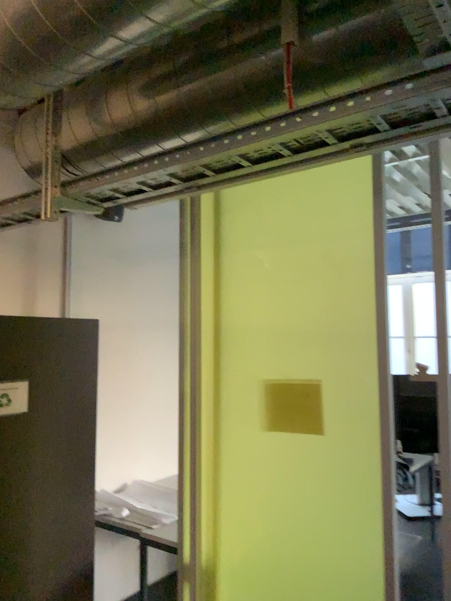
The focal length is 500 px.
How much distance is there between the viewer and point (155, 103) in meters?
1.84

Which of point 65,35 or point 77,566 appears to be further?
point 77,566

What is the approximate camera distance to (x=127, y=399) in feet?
11.9

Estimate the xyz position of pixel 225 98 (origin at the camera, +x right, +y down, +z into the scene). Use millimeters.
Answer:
(3, -667, 1703)

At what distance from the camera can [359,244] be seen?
202 centimetres

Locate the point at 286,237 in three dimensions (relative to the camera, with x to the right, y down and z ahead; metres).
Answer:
(0.28, -0.25, 2.22)

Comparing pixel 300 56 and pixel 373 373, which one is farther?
pixel 373 373

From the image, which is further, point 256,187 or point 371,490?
point 256,187

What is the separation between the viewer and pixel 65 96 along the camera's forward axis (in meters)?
1.98

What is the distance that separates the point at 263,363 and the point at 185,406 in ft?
1.60

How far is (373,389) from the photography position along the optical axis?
1.91 metres

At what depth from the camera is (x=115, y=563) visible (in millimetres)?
3492

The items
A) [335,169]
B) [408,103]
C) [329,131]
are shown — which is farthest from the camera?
[335,169]

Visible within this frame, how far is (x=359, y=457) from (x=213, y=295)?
99 cm

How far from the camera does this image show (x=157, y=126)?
193cm

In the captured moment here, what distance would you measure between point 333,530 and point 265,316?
0.91 m

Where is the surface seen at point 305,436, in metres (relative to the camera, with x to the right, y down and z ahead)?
(0.34, 0.60, 2.09)

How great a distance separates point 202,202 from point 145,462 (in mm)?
2083

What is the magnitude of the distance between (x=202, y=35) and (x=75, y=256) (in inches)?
77.5

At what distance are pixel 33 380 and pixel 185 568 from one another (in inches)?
45.6

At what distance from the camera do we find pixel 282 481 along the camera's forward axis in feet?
7.02

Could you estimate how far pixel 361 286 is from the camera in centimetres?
200

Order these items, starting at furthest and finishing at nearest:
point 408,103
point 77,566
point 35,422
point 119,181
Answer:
point 77,566, point 35,422, point 119,181, point 408,103
